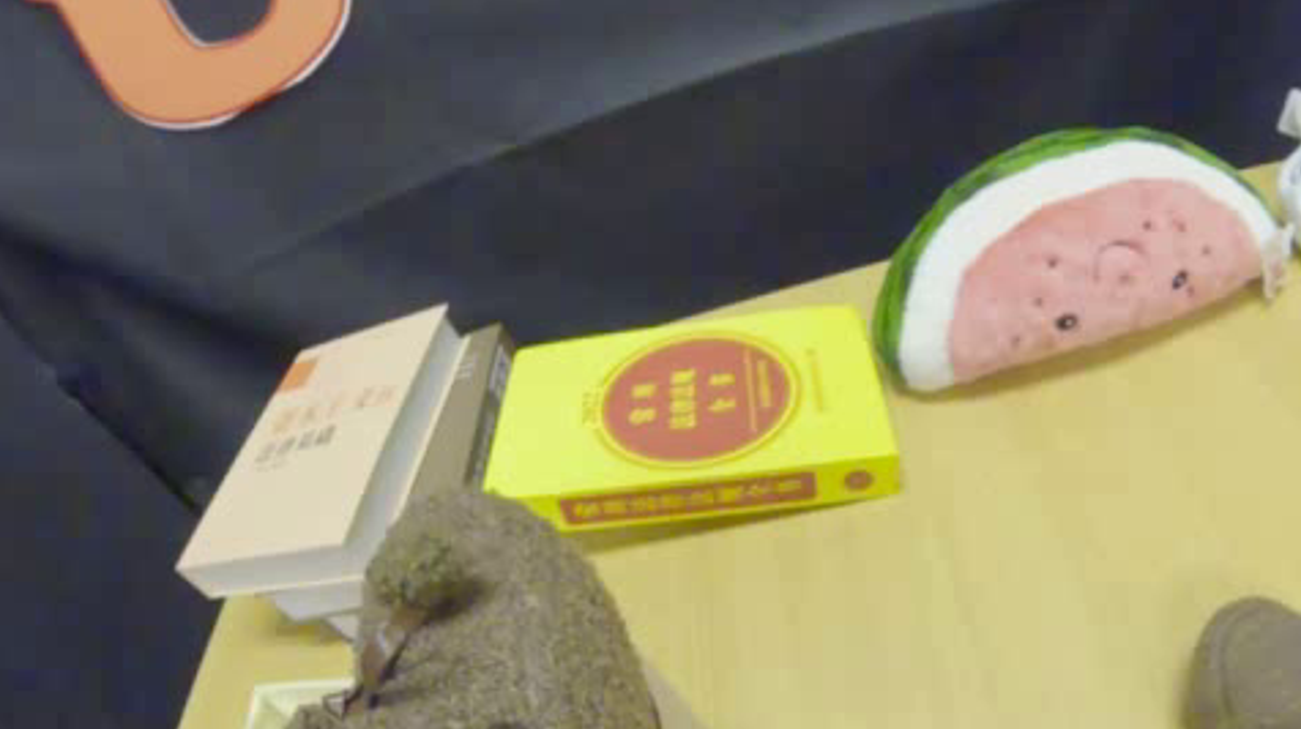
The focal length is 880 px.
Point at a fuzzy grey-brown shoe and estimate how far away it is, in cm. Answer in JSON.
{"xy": [1291, 711], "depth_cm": 26.8}
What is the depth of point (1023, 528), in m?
0.477
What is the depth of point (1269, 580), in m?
0.375
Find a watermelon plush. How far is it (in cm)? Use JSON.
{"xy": [1108, 227], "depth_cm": 49.0}
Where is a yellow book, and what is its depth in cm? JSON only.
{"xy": [706, 419], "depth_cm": 57.2}
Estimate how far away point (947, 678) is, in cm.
41.8
